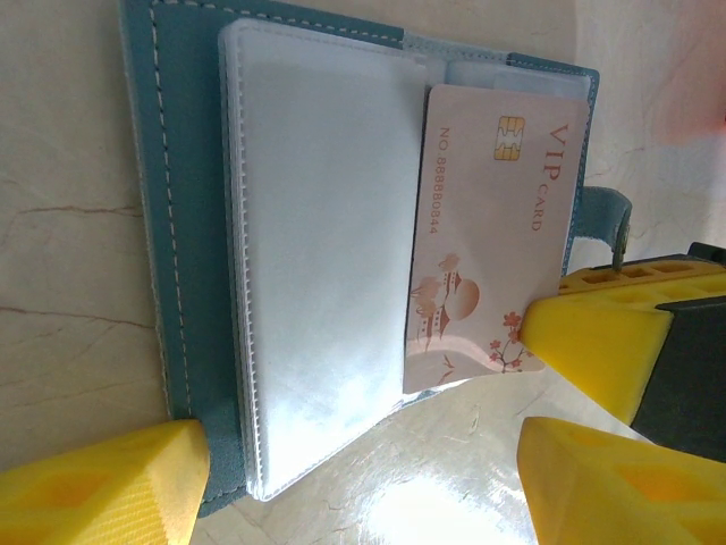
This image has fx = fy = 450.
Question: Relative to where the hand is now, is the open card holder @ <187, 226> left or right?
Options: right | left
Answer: left

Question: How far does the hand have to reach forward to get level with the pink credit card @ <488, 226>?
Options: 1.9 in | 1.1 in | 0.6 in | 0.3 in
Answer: 1.9 in

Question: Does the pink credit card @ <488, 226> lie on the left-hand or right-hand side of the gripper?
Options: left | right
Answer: right

